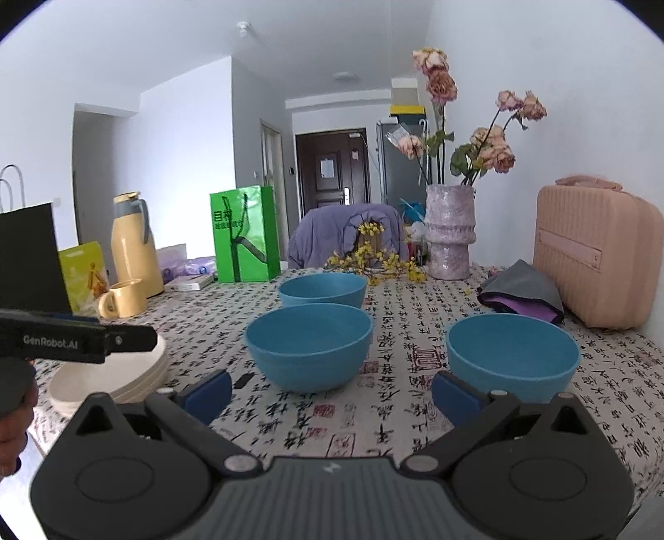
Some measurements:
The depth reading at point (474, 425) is 0.07 m.
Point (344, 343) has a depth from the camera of 0.39 m.
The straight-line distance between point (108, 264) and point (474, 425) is 4.62 m.
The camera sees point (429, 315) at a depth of 0.53 m.
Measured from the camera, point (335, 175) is 4.82 m away.
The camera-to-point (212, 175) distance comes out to 2.86 m.
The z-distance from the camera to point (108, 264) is 3.41 m.
